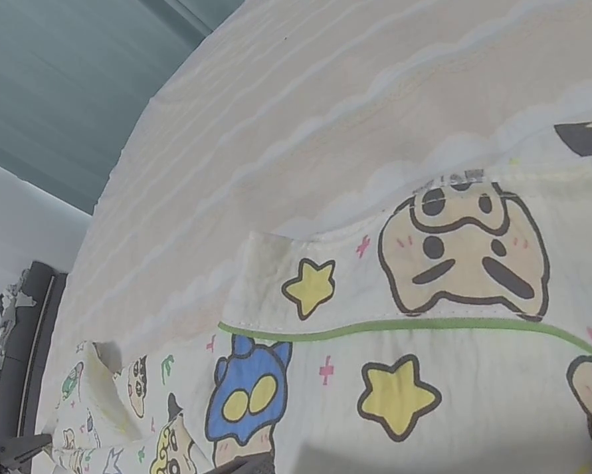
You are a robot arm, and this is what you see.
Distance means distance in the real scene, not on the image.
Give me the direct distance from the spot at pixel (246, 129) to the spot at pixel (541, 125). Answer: The actual distance between the spot at pixel (246, 129) and the spot at pixel (541, 125) is close to 24.4 cm.
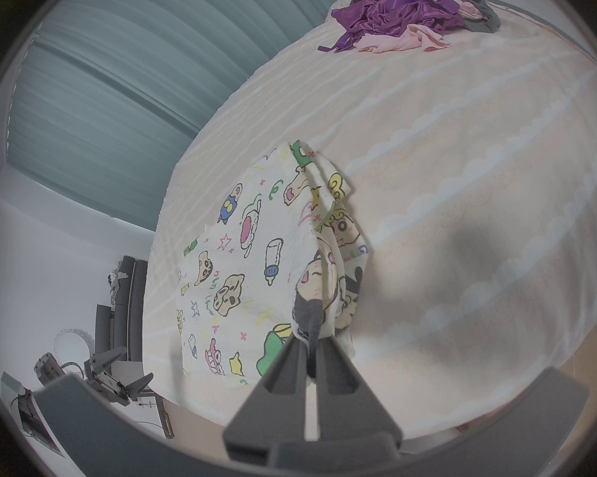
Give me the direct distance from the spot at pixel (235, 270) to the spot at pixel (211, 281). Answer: The actual distance between the spot at pixel (235, 270) and the spot at pixel (211, 281) is close to 4.6 cm.
